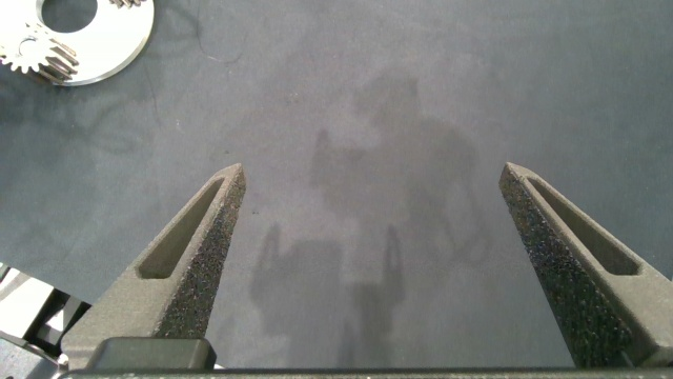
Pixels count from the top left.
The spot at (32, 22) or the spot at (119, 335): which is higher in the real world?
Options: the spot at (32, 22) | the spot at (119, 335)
the spot at (119, 335)
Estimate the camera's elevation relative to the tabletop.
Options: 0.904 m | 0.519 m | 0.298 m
0.298 m
